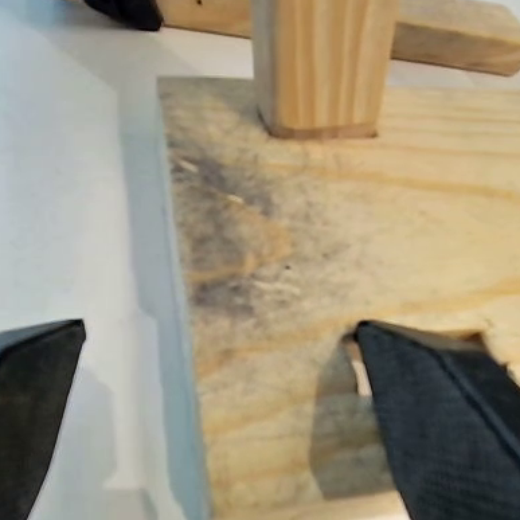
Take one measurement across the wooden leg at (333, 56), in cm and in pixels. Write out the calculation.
Physical size ≈ 4.6 cm
Opposite edges: (254, 56), (388, 56)
Size in the image = 388 − 254 = 134 px
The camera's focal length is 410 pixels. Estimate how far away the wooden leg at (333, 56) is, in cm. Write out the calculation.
Distance from the camera = focal length × physical size / size in the image = 410 × 4.6 / 134 = 14.1 cm
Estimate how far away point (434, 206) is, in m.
0.13
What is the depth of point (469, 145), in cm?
14.9
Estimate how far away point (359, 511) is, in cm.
9.4
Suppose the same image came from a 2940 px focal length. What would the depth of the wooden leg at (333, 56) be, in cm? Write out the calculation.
Distance from the camera = focal length × physical size / size in the image = 2940 × 4.6 / 134 = 100.9 cm
